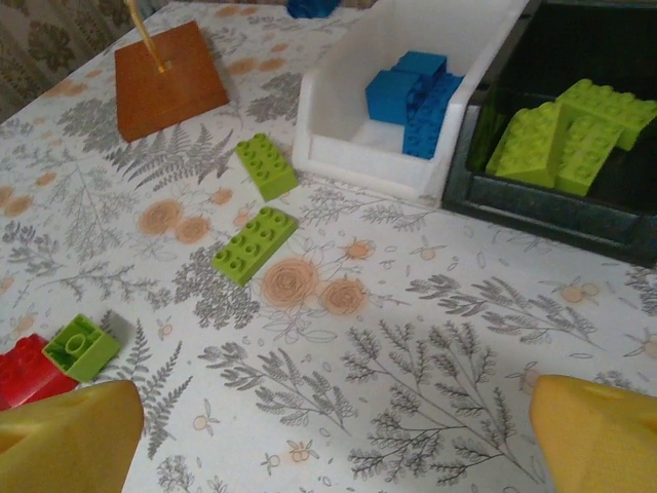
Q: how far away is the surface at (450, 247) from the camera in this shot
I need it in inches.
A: It's 10.8 in away.
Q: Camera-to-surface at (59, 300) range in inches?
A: 12.4 in or so.
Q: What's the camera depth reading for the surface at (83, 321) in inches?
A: I'd say 10.6 in.
